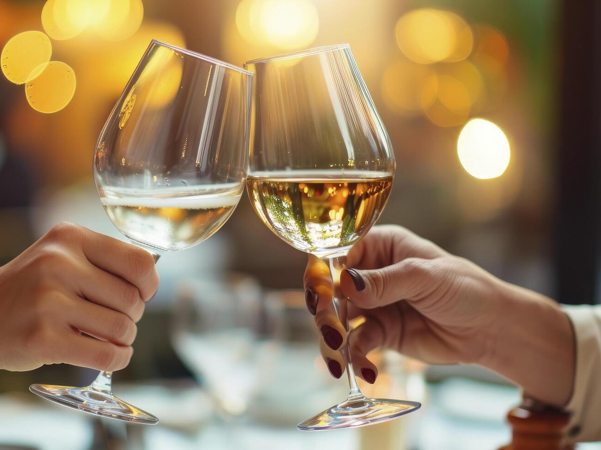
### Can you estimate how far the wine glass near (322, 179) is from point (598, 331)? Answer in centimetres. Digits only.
28.8

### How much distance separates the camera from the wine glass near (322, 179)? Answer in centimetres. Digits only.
56.0

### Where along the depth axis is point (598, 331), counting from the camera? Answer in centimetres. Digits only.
72.4

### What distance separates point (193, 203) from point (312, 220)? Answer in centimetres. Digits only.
6.8

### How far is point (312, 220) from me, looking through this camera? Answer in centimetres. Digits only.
56.5

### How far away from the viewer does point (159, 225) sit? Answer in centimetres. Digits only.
57.7

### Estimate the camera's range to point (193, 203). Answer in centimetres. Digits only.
56.9

